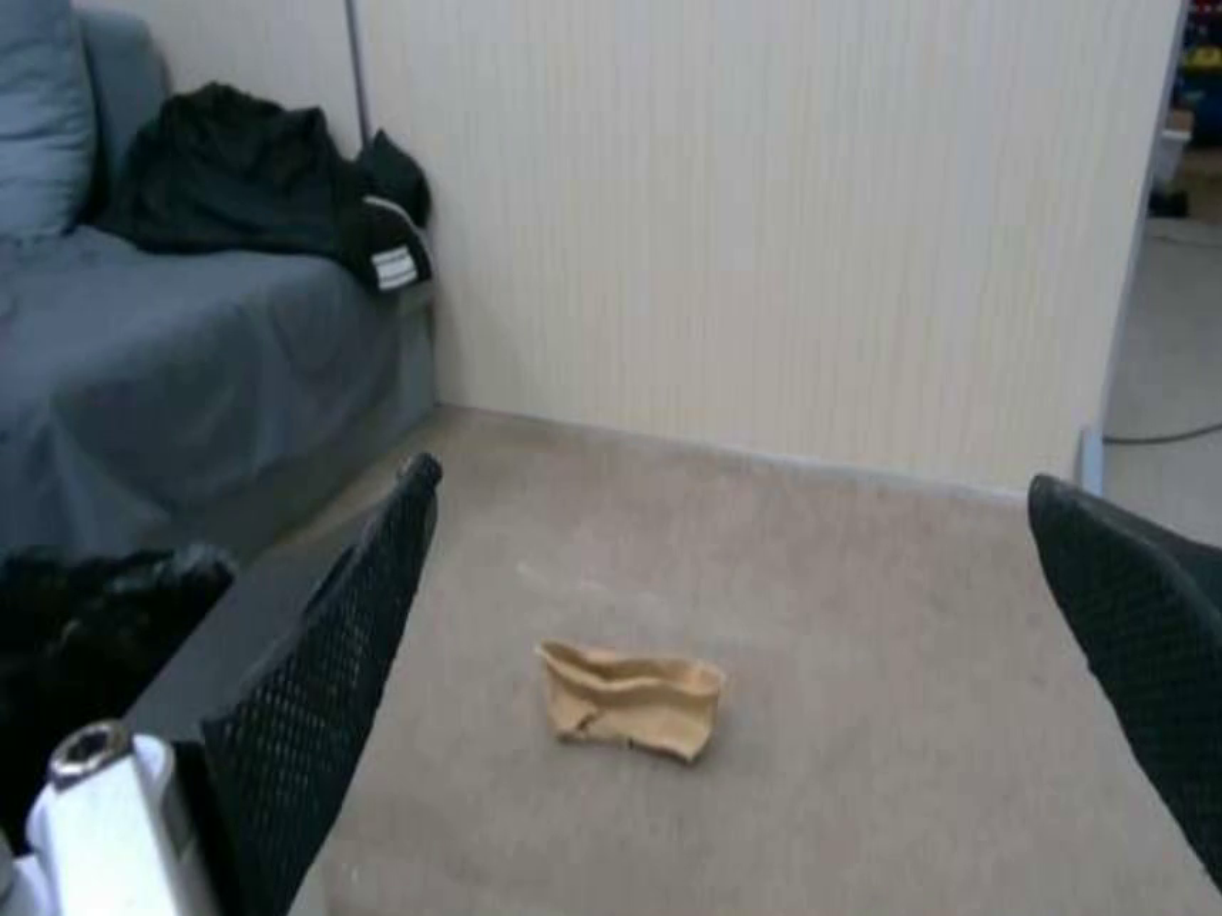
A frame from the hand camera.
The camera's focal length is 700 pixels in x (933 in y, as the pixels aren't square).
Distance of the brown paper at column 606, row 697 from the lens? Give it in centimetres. 74.1
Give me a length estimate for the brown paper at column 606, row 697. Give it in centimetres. 18.2
